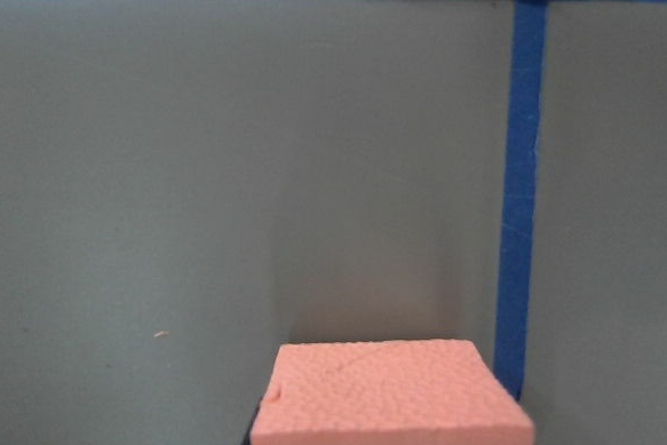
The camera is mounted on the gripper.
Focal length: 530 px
Measure the gap from the fingertips to the orange block.
53 millimetres
